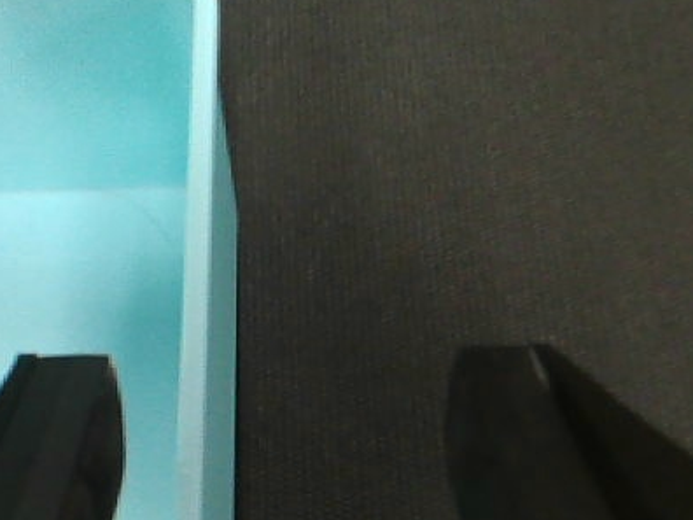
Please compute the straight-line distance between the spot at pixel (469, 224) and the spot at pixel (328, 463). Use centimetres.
7.6 centimetres.
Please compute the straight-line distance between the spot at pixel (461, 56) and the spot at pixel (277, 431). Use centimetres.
12.1 centimetres.
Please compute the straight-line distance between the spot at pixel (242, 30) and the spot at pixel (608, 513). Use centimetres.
20.7 centimetres.
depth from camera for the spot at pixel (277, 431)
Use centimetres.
23.8 centimetres.
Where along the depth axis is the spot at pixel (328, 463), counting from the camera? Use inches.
9.4 inches.
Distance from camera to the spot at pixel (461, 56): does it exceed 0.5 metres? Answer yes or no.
No.
